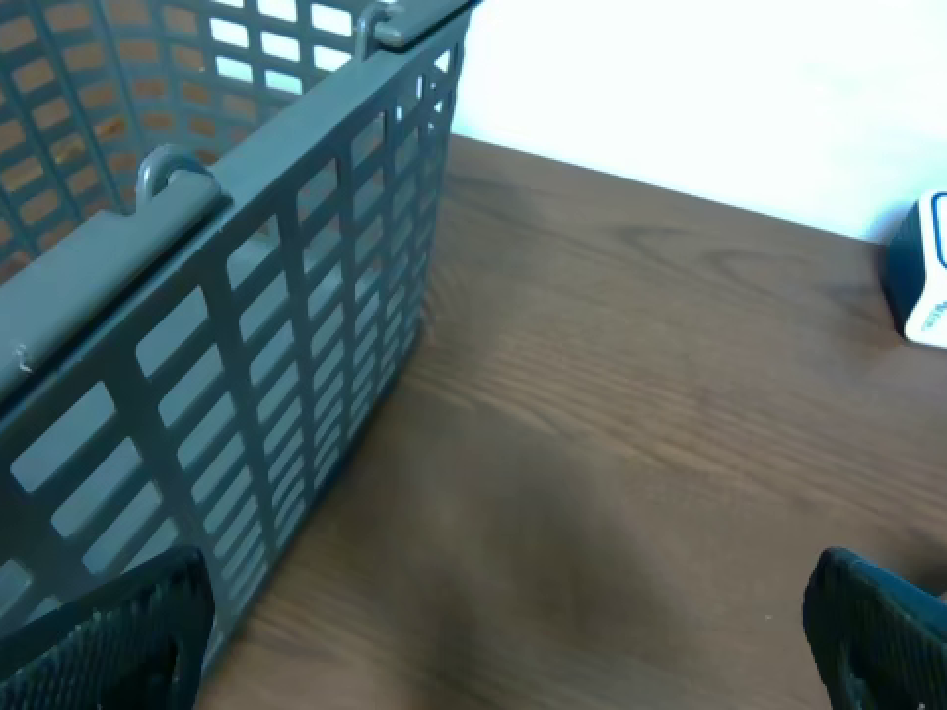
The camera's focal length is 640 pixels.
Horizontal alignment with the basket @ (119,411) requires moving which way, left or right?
left
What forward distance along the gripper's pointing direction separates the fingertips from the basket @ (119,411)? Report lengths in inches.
2.3 inches
